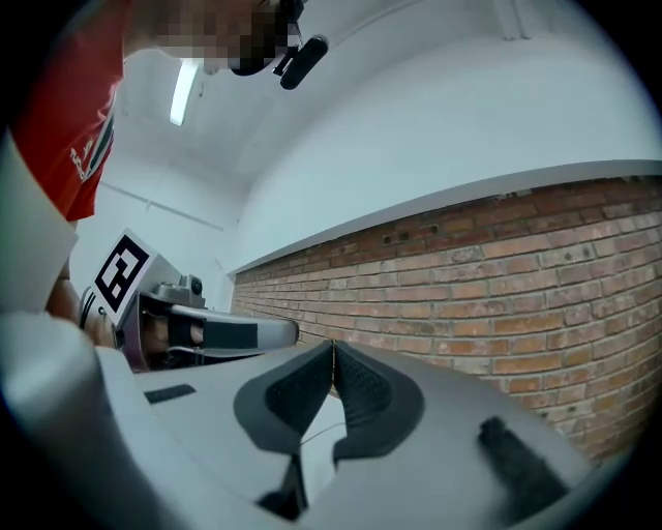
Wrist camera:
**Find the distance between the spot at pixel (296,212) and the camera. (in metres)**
About 0.981 metres

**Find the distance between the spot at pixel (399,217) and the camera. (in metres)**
About 0.577 metres

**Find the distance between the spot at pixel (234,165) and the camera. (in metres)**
About 2.160 metres

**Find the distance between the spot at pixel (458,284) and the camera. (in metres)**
About 0.426 metres

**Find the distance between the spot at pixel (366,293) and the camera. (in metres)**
About 0.655 metres

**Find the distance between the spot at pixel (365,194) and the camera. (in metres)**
About 0.613 metres

